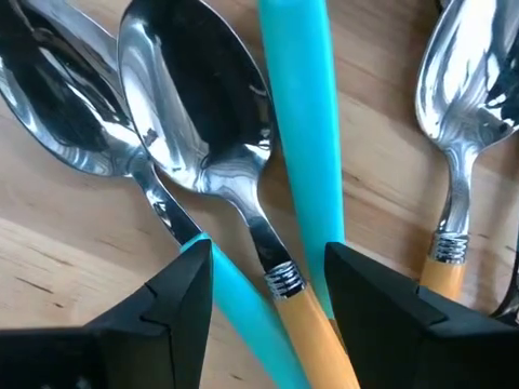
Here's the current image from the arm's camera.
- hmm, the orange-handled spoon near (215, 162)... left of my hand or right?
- left
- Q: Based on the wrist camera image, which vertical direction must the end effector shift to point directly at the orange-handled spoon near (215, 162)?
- up
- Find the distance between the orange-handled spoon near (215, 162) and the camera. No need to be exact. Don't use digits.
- one hundred eight millimetres
